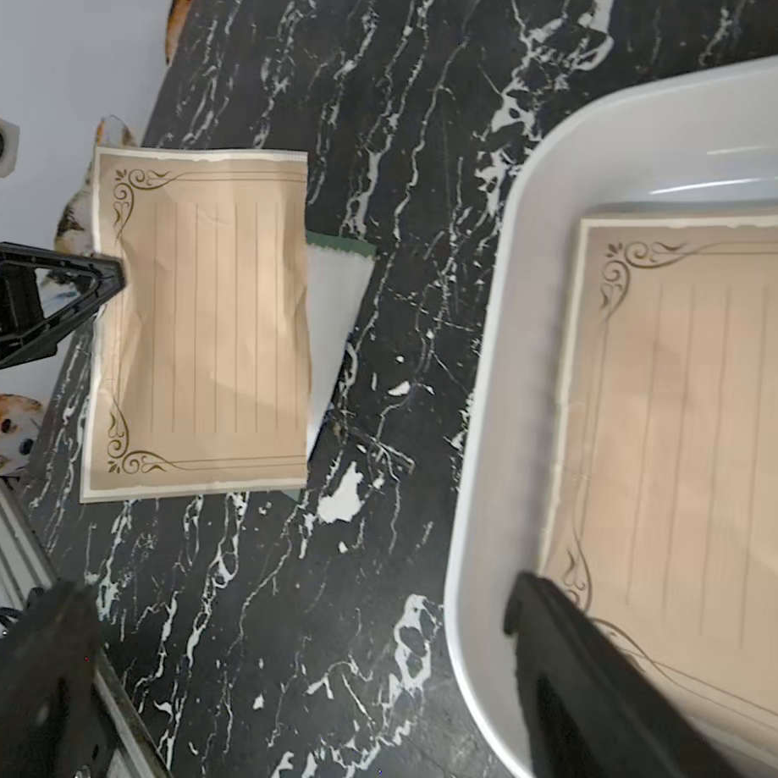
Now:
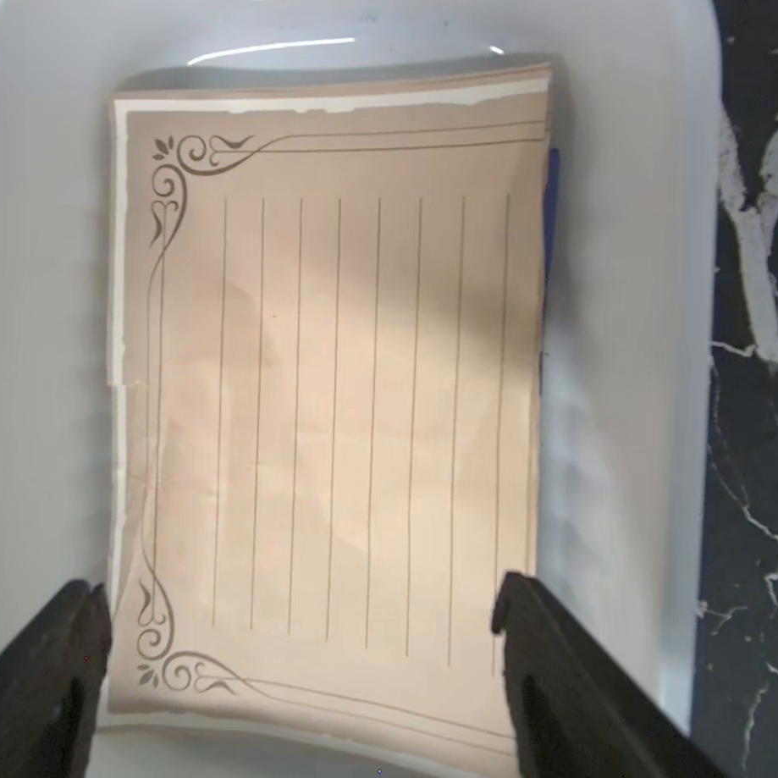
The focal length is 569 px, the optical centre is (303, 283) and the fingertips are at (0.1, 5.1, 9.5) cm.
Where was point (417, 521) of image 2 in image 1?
out of view
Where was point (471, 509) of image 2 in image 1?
out of view
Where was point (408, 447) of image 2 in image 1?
out of view
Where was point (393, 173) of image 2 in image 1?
out of view
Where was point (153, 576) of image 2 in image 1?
[579, 548]
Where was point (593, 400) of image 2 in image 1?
out of view
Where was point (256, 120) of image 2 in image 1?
[691, 232]
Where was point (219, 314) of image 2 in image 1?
[651, 364]
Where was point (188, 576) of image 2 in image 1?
[606, 557]
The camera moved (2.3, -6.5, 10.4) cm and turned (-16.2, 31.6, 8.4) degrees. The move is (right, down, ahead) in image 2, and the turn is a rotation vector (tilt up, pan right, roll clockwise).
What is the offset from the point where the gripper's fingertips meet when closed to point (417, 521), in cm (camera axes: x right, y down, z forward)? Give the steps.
Same point in image 1: out of view, so can't triangulate
Depth by eye ≈ 16.5 cm
Right of the camera ≈ 3.3 cm
Down from the camera ≈ 6.4 cm
From the fingertips = (right, down, depth) - fingertips = (3.3, 6.4, 16.5) - (0.1, 5.1, 9.5) = (3.2, 1.3, 7.0) cm
Between the fingers? no
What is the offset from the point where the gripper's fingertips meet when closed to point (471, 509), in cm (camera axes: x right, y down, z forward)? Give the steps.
Same point in image 1: out of view, so can't triangulate
Depth by eye ≈ 16.1 cm
Right of the camera ≈ 4.7 cm
Down from the camera ≈ 6.0 cm
From the fingertips = (right, down, depth) - fingertips = (4.7, 6.0, 16.1) - (0.1, 5.1, 9.5) = (4.6, 0.9, 6.6) cm
Between the fingers? no
